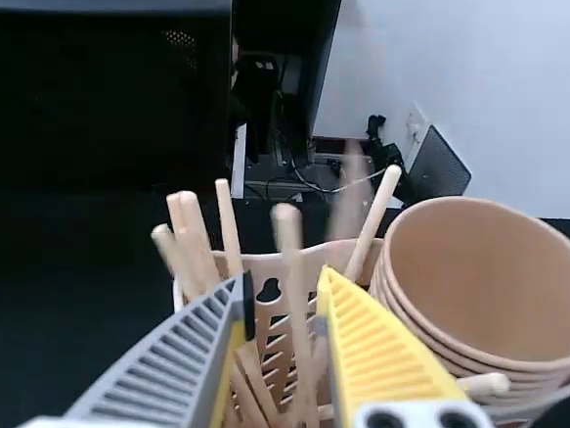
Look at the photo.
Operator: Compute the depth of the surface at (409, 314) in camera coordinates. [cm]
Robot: roughly 15.0cm
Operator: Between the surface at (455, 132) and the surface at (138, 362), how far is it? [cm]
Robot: roughly 145.4cm
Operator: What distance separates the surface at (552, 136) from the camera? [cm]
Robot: roughly 103.2cm
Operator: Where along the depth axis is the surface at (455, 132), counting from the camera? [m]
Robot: roughly 1.401m
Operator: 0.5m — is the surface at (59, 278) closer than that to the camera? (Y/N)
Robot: Y
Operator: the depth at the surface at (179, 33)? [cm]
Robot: roughly 39.8cm
